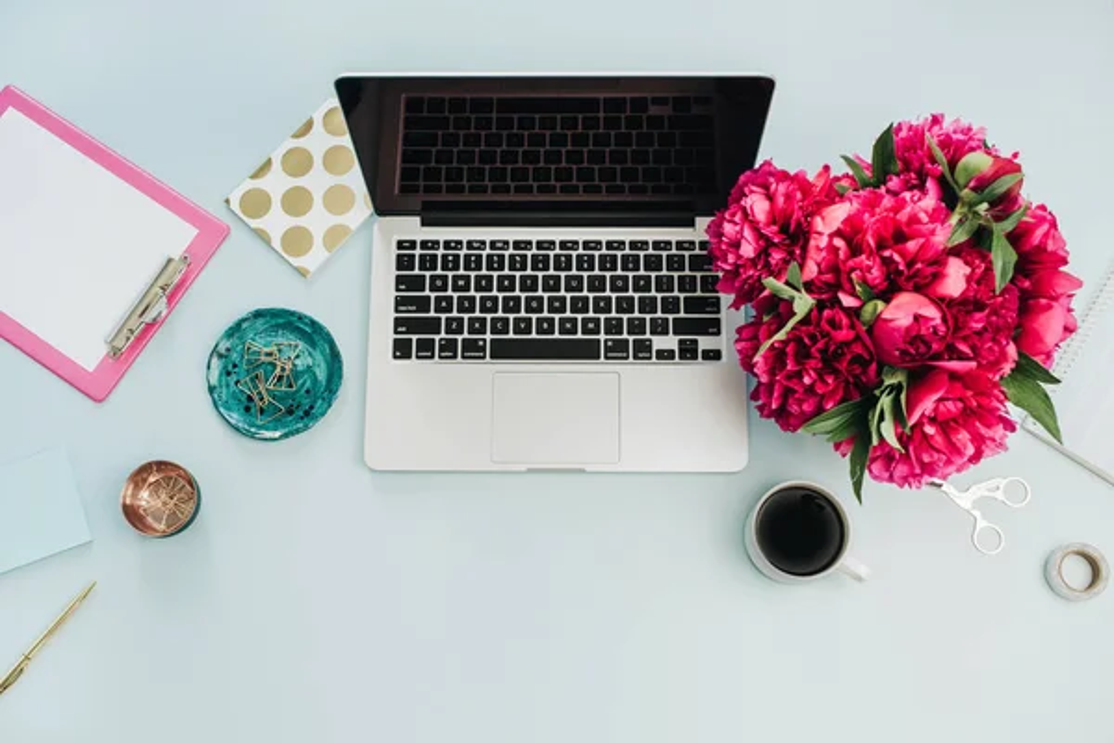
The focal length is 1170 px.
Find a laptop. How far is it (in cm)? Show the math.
Position in the image: (552, 268)
Edge pixels: (533, 75), (570, 469)
Span in pixels = sqrt((570 - 533)^2 + (469 - 75)^2) = 396 px
Real span: about 32.3 cm
Depth = focal length * real span / span in pixels = 1170 * 32.3 / 396 = 95.4 cm
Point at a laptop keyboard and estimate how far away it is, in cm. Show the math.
Position in the image: (556, 301)
Edge pixels: (396, 298), (719, 305)
Span in pixels = sqrt((719 - 396)^2 + (305 - 298)^2) = 323 px
Real span: about 26.5 cm
Depth = focal length * real span / span in pixels = 1170 * 26.5 / 323 = 96.0 cm
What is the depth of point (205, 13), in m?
1.022
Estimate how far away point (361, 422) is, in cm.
96.2
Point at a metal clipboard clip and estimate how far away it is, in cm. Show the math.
Position in the image: (147, 307)
Edge pixels: (110, 357), (186, 257)
Span in pixels = sqrt((186 - 110)^2 + (357 - 257)^2) = 126 px
Real span: about 10.4 cm
Depth = focal length * real span / span in pixels = 1170 * 10.4 / 126 = 96.6 cm
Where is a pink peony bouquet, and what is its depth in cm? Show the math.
Position in the image: (897, 301)
Edge pixels: (741, 179), (1057, 424)
Span in pixels = sqrt((1057 - 741)^2 + (424 - 179)^2) = 400 px
Real span: about 27.5 cm
Depth = focal length * real span / span in pixels = 1170 * 27.5 / 400 = 80.4 cm
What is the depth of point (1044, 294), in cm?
80.0
